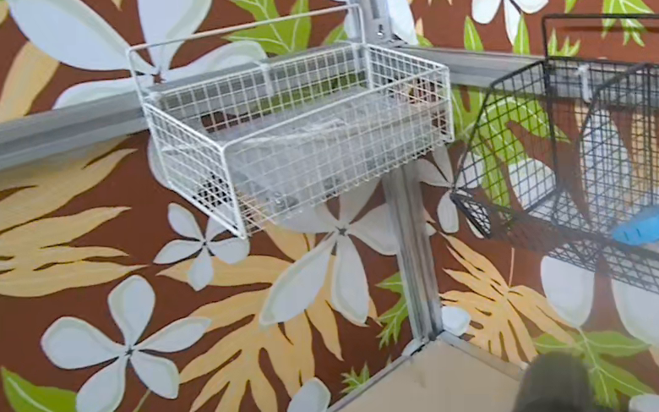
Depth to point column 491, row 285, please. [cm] Close to 76.0 cm.
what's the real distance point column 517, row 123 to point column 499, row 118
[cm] 2.6 cm
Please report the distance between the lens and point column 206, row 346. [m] Depth: 0.733 m.
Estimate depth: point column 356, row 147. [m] Somewhere near 0.584 m.
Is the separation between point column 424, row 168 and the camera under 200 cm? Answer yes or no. yes
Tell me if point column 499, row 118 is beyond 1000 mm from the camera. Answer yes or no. no
